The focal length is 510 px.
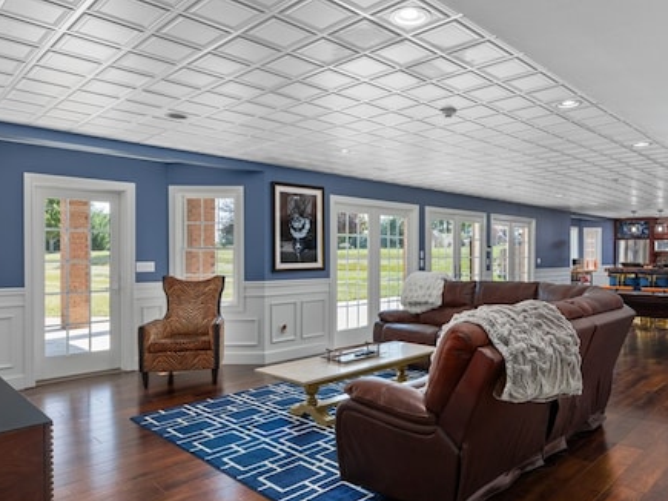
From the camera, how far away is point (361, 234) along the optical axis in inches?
284

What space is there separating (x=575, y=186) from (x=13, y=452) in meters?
7.66

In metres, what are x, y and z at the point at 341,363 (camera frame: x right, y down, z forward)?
(0.07, 0.89, 4.03)

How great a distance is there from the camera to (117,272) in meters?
5.76

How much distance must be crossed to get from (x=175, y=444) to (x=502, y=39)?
3.15 meters

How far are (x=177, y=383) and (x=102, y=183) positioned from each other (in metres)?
2.19

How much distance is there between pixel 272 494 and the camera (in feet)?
8.92

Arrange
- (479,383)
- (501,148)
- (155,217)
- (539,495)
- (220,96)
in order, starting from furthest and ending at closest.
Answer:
1. (155,217)
2. (501,148)
3. (220,96)
4. (539,495)
5. (479,383)

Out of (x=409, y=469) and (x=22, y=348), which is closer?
(x=409, y=469)

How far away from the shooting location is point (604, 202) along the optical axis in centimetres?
970

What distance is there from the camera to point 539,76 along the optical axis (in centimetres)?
295

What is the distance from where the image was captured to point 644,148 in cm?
469

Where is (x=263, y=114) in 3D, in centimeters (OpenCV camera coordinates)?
(-53, -105, 401)

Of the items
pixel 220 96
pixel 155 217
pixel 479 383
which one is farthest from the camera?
pixel 155 217

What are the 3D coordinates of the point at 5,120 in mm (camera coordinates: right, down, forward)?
(-2618, -1043, 4406)

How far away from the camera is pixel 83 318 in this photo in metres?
5.57

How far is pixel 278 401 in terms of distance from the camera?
4389mm

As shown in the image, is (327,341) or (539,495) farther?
(327,341)

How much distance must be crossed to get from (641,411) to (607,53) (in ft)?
9.45

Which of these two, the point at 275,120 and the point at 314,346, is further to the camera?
the point at 314,346

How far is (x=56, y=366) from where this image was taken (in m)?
5.40

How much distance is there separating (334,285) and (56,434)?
144 inches

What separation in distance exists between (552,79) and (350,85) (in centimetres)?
124
